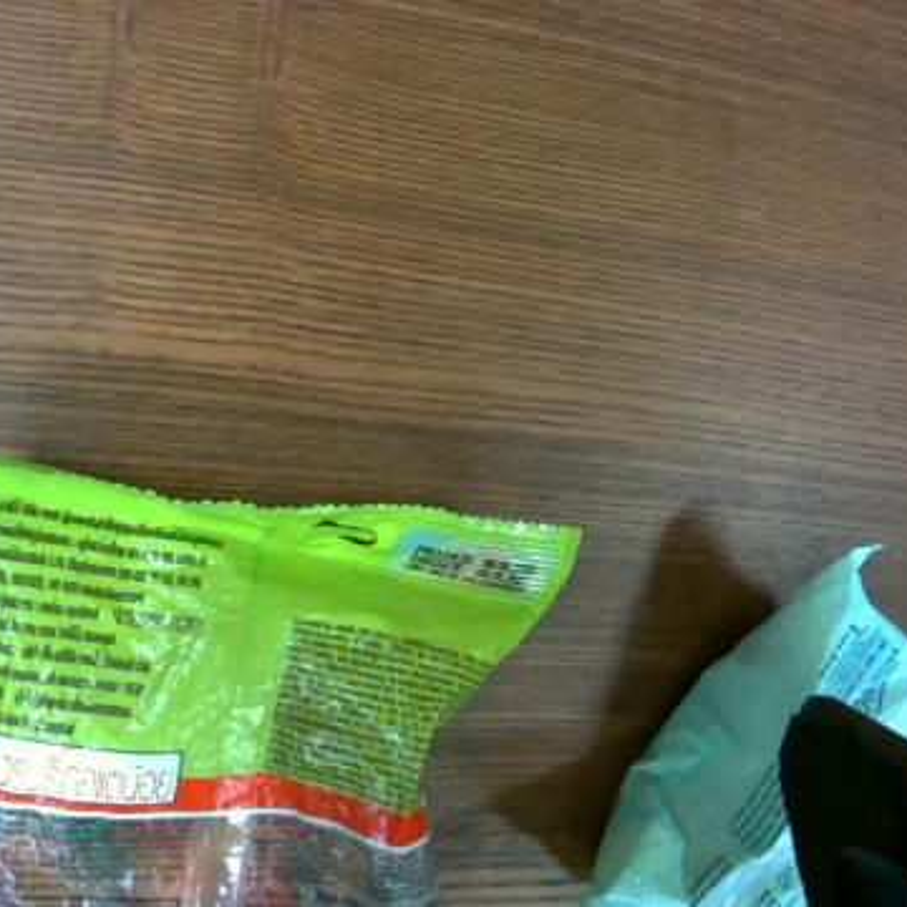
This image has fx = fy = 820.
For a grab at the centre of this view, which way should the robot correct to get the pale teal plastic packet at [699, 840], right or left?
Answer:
right
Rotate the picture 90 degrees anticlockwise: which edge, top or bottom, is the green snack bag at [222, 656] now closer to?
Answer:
bottom
